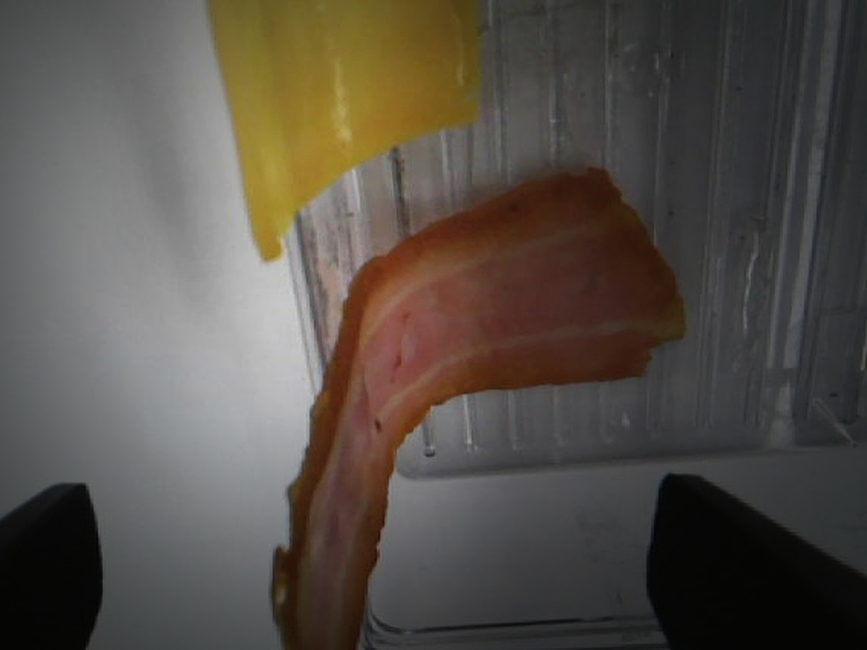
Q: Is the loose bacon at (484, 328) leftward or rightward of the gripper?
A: right
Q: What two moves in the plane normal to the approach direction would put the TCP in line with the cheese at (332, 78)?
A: left: 0.6 centimetres and up: 6.8 centimetres
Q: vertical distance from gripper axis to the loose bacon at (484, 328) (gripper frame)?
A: up: 1.4 centimetres
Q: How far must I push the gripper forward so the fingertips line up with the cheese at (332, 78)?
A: 2.3 centimetres
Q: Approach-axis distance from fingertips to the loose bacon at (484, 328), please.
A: 5.5 centimetres
